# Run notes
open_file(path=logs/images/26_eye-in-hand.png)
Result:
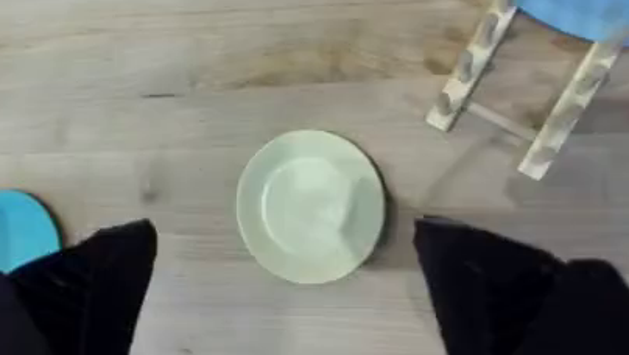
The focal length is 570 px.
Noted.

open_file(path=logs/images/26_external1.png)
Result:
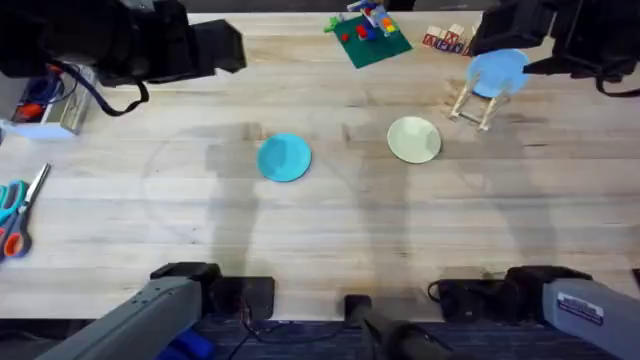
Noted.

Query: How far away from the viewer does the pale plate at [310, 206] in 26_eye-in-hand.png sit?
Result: 16.8 inches
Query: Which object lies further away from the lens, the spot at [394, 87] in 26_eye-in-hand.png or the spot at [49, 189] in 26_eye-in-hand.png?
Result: the spot at [49, 189] in 26_eye-in-hand.png
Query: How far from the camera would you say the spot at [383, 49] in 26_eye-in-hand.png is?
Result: 16.5 inches
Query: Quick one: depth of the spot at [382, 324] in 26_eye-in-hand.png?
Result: 16.4 inches
